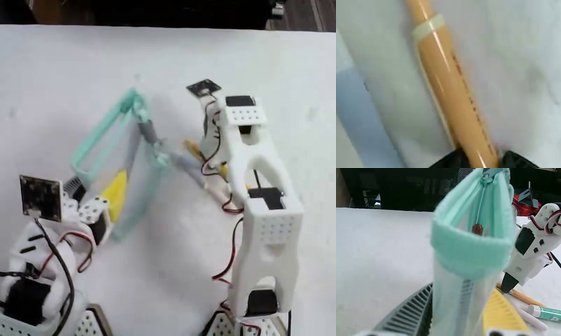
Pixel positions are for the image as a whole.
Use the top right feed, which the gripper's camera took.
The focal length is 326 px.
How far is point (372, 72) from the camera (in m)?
0.118
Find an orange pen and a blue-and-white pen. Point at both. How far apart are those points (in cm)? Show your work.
Orange pen: at (448, 79), depth ≈ 11.5 cm
Blue-and-white pen: at (360, 115), depth ≈ 12.0 cm
Gap across the image ≈ 3.5 cm
Depth gap = 12.0 - 11.5 = 0.5 cm
Distance = √(gap across the image² + depth gap²) = √(3.5² + 0.5²) = 3.5 cm
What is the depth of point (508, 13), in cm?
10.9
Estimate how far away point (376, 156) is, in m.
0.127
